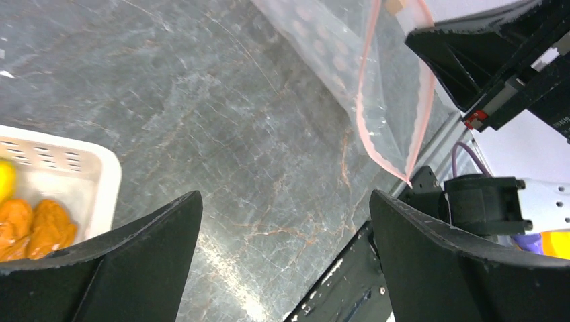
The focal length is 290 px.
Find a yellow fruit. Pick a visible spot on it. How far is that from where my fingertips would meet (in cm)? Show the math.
Where the fingertips would meet: pixel (285, 198), depth ≈ 14.9 cm
Yellow fruit: pixel (9, 176), depth ≈ 19.6 cm
Ahead = object depth - fingertip depth = 19.6 - 14.9 = 4.7 cm
Right of the fingertips ≈ -18.9 cm
Down from the fingertips ≈ -0.9 cm
Distance = sqrt(ahead^2 + right^2 + down^2) = sqrt(4.7^2 + (-18.9)^2 + (-0.9)^2) = 19.5 cm
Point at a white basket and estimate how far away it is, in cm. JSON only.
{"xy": [68, 168], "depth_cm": 21.1}
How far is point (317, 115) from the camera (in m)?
0.399
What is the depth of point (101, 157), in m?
0.179
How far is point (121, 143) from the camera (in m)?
0.262
